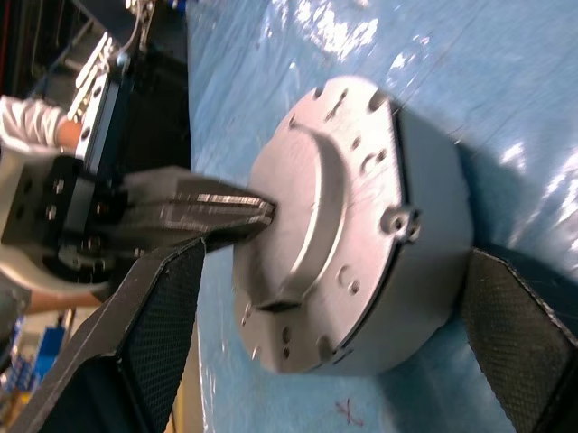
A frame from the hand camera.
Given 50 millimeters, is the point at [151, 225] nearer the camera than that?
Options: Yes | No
No
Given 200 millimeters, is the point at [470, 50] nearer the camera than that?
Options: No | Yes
Yes
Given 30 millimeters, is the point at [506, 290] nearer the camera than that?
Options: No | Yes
No
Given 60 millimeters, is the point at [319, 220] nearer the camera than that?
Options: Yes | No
No
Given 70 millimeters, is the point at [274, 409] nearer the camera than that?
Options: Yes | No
No
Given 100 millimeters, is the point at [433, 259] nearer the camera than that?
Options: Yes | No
Yes
